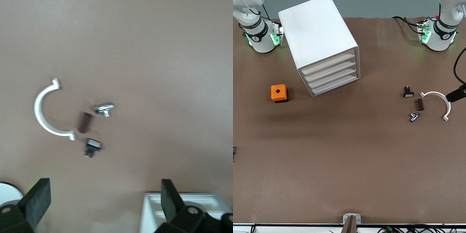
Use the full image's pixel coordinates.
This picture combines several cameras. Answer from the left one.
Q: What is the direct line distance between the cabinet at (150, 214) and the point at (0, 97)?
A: roughly 61.7 cm
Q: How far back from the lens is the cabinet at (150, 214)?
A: roughly 63.3 cm
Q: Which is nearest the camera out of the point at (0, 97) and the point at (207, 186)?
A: the point at (0, 97)
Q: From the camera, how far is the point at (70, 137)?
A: roughly 62.7 cm
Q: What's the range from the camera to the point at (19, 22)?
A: roughly 50.7 cm
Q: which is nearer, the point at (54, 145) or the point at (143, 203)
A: the point at (54, 145)
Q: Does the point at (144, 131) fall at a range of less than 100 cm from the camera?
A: yes
